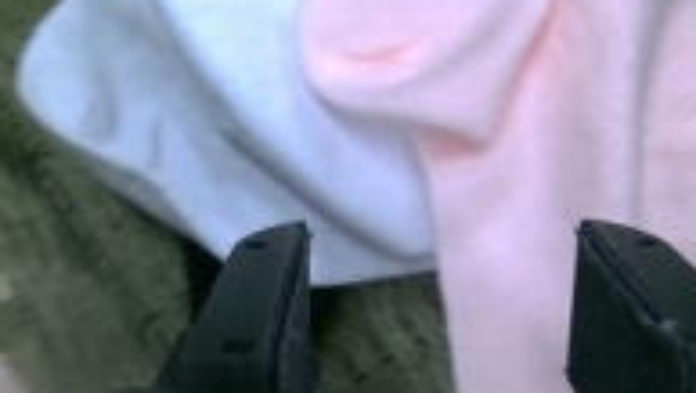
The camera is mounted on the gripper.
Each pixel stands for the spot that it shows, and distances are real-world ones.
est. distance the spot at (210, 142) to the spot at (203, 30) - 2.8 centimetres
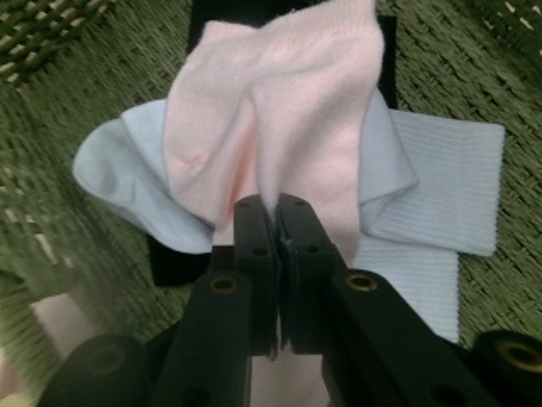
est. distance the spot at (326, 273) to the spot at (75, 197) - 18.2 centimetres
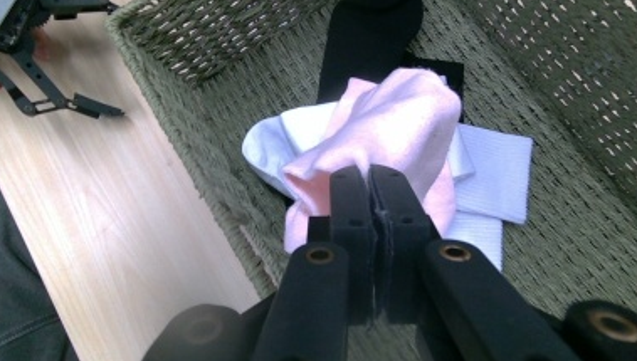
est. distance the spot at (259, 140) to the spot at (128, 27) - 11.4 centimetres
